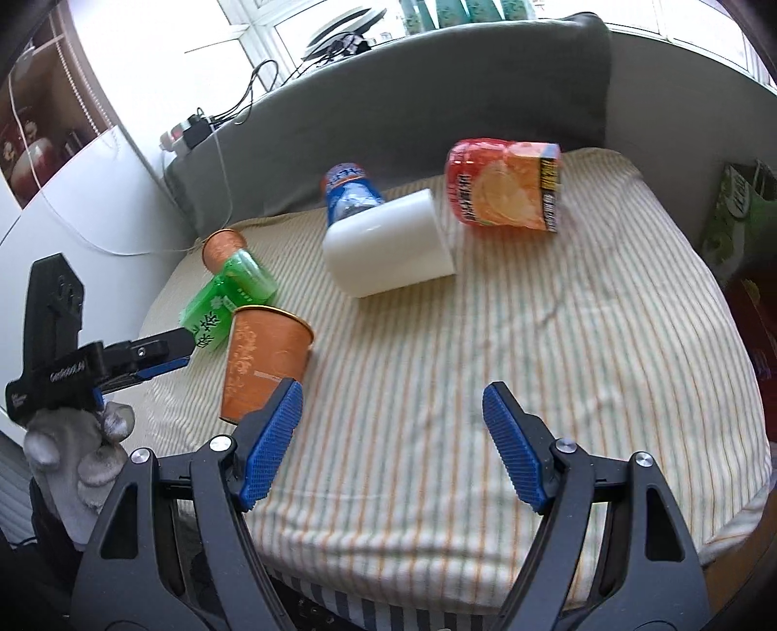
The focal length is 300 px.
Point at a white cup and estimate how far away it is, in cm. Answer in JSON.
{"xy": [389, 246], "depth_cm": 22.0}
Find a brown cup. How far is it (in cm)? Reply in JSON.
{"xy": [271, 342], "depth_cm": 20.2}
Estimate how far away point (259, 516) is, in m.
0.167
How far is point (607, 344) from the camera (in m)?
0.162
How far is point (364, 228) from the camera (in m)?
0.227
